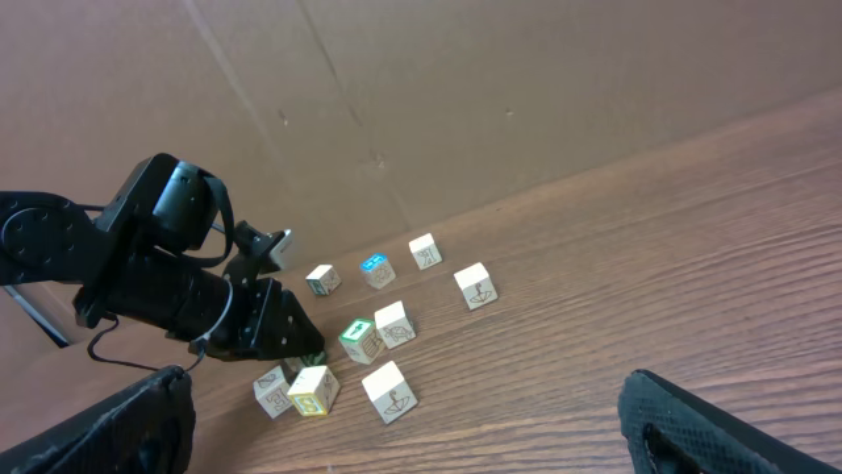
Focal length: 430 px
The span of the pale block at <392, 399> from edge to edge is 0.03 meters.
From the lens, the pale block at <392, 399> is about 0.33 meters away.
